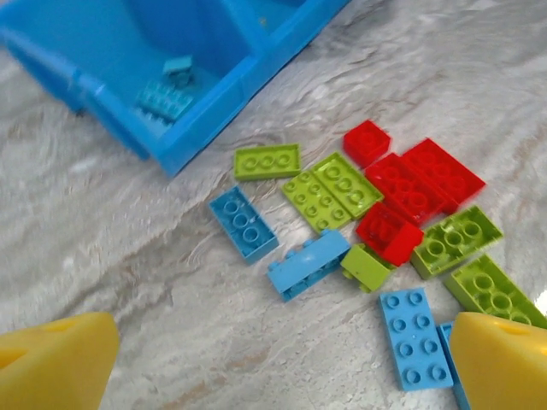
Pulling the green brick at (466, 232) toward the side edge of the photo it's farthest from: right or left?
Left

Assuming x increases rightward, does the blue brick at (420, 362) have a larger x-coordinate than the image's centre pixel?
Yes

